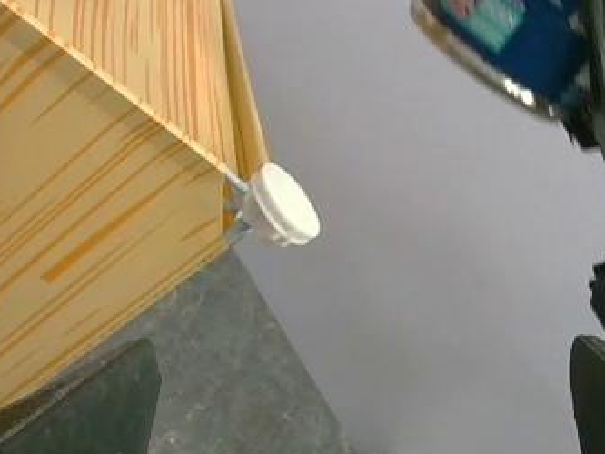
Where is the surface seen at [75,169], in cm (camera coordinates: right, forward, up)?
(-8.0, 26.2, 2.0)

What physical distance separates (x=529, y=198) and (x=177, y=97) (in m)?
0.632

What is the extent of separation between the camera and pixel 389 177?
3.039 feet

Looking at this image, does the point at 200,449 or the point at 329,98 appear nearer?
the point at 200,449

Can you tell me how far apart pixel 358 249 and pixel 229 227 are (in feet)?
2.169

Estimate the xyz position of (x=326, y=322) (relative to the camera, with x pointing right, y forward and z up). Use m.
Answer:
(0.033, 0.959, -0.130)

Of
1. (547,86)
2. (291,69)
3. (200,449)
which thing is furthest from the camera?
(291,69)

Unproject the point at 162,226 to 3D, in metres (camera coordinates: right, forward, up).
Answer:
(-0.054, 0.286, 0.000)

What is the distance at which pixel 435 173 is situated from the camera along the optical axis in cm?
90.2

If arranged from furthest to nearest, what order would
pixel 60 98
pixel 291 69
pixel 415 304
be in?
pixel 291 69 → pixel 415 304 → pixel 60 98

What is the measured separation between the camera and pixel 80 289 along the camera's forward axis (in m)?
0.303

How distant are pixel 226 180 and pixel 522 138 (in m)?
0.659

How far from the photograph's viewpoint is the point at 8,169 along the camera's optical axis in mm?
258

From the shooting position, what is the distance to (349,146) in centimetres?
94.8

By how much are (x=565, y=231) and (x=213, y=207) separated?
65.5 centimetres

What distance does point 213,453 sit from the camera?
0.667 metres

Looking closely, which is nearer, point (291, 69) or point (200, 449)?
point (200, 449)

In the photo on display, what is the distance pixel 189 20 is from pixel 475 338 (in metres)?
0.628

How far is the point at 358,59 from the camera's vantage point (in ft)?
3.098

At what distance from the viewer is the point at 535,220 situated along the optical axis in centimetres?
85.0

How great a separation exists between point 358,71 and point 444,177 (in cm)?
18.3

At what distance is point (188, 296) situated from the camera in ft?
2.610

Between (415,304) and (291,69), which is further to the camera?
(291,69)
